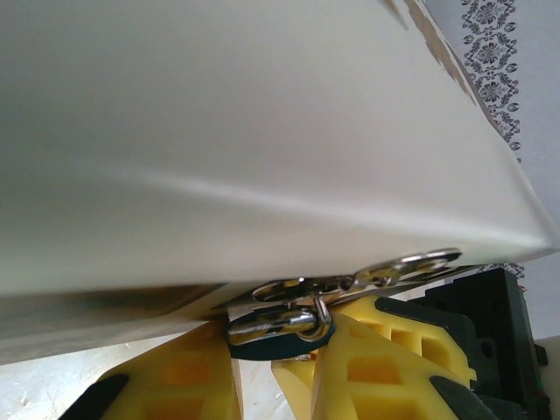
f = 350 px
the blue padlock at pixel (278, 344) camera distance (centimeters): 8
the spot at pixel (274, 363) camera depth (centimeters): 12
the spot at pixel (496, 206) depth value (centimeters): 8
